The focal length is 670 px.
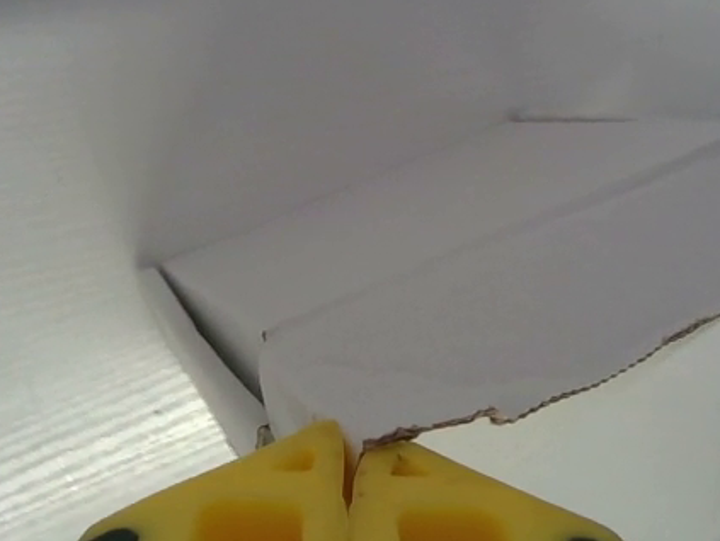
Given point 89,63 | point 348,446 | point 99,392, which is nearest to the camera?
point 348,446

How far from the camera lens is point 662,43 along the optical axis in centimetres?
28.4

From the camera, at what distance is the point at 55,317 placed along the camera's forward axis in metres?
0.19

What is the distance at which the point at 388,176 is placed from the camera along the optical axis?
0.23 metres

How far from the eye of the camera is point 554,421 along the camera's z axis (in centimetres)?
30.2

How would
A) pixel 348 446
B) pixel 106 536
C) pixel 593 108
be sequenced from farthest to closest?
pixel 593 108, pixel 348 446, pixel 106 536

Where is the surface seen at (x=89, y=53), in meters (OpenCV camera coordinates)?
(-0.075, -0.060, 0.178)

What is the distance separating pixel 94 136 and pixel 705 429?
0.33 m

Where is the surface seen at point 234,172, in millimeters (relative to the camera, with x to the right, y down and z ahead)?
(-39, -31, 206)

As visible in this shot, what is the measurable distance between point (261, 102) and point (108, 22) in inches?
1.96

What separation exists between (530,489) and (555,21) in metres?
0.20

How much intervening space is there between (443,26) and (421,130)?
0.122 feet

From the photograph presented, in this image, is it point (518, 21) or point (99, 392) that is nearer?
point (99, 392)

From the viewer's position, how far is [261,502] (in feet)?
0.24

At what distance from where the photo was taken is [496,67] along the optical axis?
24.5cm

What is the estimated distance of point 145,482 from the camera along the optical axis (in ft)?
0.71

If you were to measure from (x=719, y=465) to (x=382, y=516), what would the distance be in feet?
1.21

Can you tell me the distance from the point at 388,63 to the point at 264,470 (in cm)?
17.3

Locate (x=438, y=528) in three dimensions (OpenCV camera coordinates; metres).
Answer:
(0.008, 0.027, 0.074)

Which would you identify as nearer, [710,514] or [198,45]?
[198,45]

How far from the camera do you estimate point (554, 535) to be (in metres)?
0.07

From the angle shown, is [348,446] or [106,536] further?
[348,446]

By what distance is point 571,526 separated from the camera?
0.07 m
